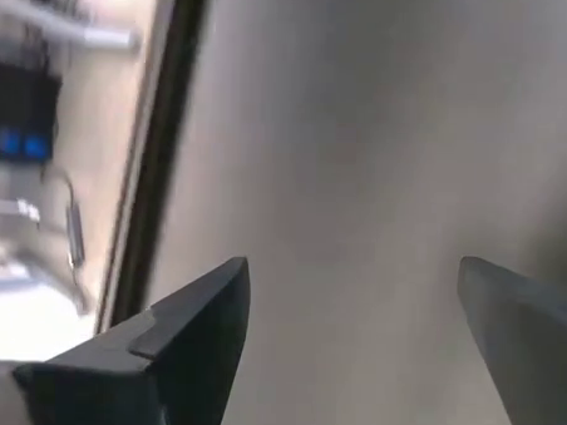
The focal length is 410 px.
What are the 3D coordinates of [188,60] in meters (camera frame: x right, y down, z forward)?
(-0.069, -0.111, 0.305)

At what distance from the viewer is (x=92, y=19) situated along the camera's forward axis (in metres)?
1.963

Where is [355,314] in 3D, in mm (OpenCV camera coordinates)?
(39, 55, 216)

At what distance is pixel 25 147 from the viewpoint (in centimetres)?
205.7

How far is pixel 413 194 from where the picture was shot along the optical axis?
201 mm

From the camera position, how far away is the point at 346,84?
22.7 centimetres

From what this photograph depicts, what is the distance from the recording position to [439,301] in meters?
0.190

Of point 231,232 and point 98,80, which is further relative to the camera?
point 98,80

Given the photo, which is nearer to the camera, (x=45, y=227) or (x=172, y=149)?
(x=172, y=149)

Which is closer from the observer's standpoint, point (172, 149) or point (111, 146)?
point (172, 149)

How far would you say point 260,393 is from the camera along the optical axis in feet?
0.826

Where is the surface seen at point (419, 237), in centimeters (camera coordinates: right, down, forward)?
(6.8, 1.3, 19.8)

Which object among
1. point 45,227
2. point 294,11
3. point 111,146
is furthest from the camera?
point 45,227

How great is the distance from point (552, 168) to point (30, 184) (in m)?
2.504

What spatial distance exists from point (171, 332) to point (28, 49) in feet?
8.383

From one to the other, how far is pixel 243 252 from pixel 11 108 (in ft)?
7.119

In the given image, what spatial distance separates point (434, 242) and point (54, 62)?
2.440m

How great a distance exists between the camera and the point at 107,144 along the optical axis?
1.844 meters

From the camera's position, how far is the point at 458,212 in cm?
18.7

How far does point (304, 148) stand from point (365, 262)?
77 millimetres

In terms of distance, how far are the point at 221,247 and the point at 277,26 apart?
5.81 inches

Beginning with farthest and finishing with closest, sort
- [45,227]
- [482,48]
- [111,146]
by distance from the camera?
1. [45,227]
2. [111,146]
3. [482,48]

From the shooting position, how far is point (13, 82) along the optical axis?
1963 millimetres
